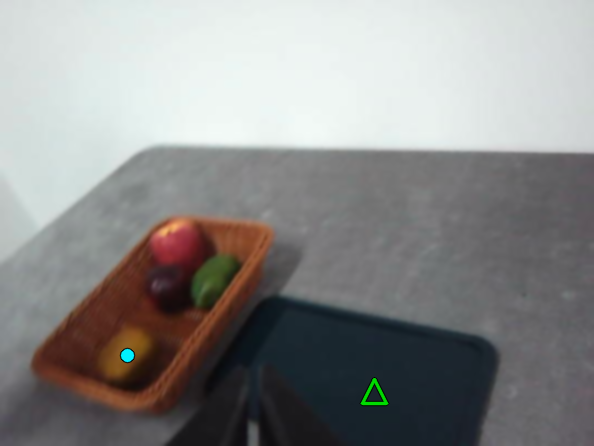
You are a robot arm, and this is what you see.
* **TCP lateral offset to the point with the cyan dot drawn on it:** left: 5 in
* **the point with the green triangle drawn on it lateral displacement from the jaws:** right: 5 in
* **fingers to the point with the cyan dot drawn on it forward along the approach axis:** 14 in
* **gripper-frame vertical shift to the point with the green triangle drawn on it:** down: 9 in
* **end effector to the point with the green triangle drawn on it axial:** 12 in
